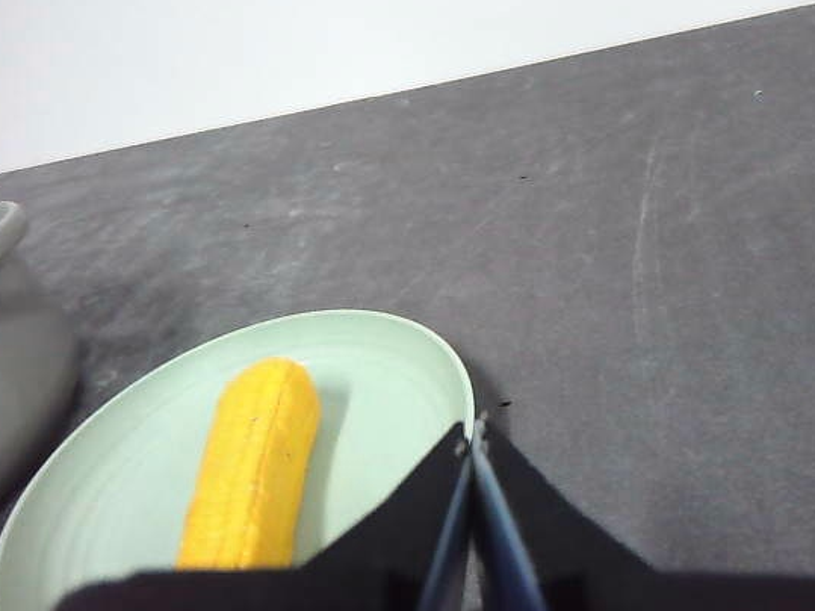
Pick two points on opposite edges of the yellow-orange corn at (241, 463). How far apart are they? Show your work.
Physical span ≈ 4.1 cm
Edge pixels: (203, 456), (305, 477)
Apparent span = sqrt((305 - 203)^2 + (477 - 456)^2) = 104 px
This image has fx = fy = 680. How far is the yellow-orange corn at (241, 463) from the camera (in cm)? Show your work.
Depth = focal length * physical span / apparent span = 680 * 4.1 / 104 = 26.8 cm
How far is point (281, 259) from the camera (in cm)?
48.6
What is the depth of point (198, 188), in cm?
64.7
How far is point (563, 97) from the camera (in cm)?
63.2
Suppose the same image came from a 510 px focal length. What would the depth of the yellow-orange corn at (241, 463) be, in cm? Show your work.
Depth = focal length * physical span / apparent span = 510 * 4.1 / 104 = 20.1 cm
